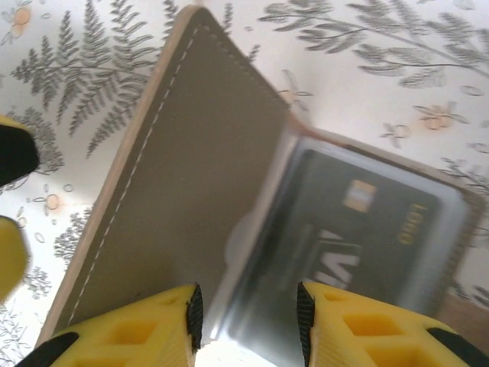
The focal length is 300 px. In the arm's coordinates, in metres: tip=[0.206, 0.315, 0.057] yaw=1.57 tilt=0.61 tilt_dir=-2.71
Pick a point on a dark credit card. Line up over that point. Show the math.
Dark credit card: at (359, 237)
Going straight down, the gripper lands at: (272, 275)
Gap right in the picture ~ 0.035 m
Gap up in the picture ~ 0.016 m
Picture right, in the arm's axes = (cos(yaw), sin(yaw)) = (cos(1.57), sin(1.57)) = (0.001, 1.000)
Picture up, in the arm's axes = (-sin(yaw), cos(yaw)) = (-1.000, 0.001)
Move = gap right * picture right + gap up * picture up = 0.035 * (0.001, 1.000) + 0.016 * (-1.000, 0.001) = (-0.016, 0.035) m
New position = tip + move = (0.206, 0.315) + (-0.016, 0.035) = (0.190, 0.350) m
Length of the move = sqrt((-0.016)**2 + 0.035**2) = 0.038 m
Lined up before the move (within 0.02 m)? 0.038 >= 0.02, so no
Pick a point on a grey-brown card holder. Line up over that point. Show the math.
Grey-brown card holder: at (176, 191)
Going straight down, the gripper lands at: (272, 275)
Gap right in the picture ~ -0.014 m
Gap up in the picture ~ 0.032 m
Picture right, in the arm's axes = (cos(yaw), sin(yaw)) = (cos(1.57), sin(1.57)) = (0.001, 1.000)
Picture up, in the arm's axes = (-sin(yaw), cos(yaw)) = (-1.000, 0.001)
Move = gap right * picture right + gap up * picture up = -0.014 * (0.001, 1.000) + 0.032 * (-1.000, 0.001) = (-0.032, -0.014) m
New position = tip + move = (0.206, 0.315) + (-0.032, -0.014) = (0.174, 0.301) m
Length of the move = sqrt((-0.032)**2 + (-0.014)**2) = 0.035 m
Lined up before the move (within 0.02 m)? 0.035 >= 0.02, so no
